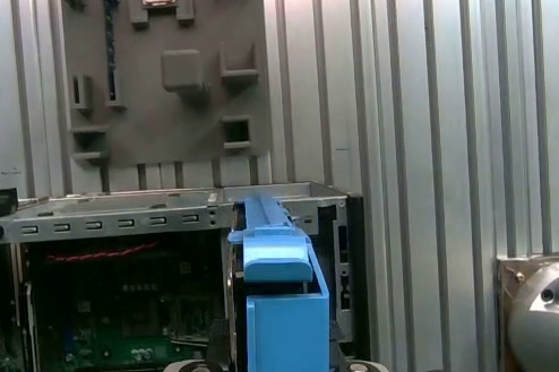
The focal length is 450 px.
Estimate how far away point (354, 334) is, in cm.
31.9
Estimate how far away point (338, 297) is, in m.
0.318
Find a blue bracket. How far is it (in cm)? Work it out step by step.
Location: (286, 323)
Endpoints: (246, 302), (328, 292)
Size in the image = sqrt((328 - 246)^2 + (302 - 292)^2) = 83 px
Real size ≈ 2.1 cm
Distance from the camera = focal length * real size / size in the image = 450 * 2.1 / 83 = 11.4 cm
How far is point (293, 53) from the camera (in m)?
0.481
